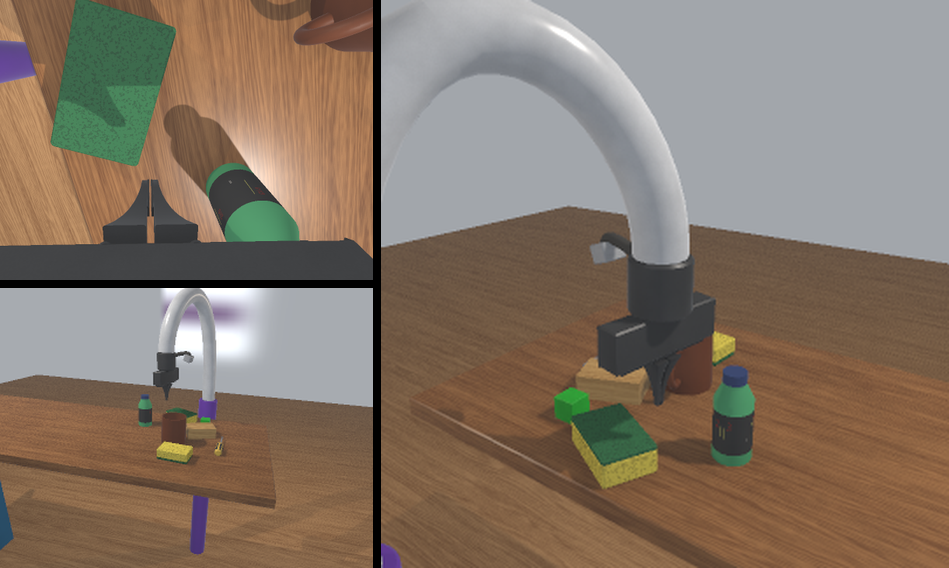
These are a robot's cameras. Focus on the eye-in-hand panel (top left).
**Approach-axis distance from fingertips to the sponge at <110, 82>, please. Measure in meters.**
0.047

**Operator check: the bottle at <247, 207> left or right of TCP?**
right

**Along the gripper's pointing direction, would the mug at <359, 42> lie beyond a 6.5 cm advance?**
no

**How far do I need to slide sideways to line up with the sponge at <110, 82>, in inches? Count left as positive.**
1.1

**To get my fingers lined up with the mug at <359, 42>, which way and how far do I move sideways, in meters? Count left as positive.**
-0.148

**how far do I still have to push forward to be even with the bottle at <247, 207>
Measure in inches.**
0.4

